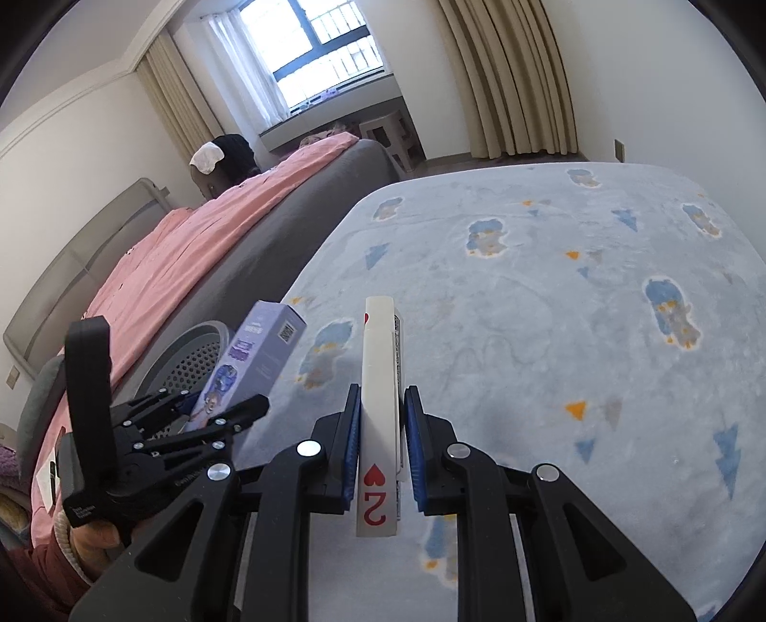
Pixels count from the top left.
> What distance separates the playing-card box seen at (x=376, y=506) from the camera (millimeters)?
~82mm
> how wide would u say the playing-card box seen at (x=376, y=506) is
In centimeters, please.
~1.4cm
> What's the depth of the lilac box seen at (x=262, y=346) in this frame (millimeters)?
~212mm
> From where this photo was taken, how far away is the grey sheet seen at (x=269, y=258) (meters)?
~0.638m
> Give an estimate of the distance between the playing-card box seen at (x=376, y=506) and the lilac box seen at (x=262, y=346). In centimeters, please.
~16.4cm
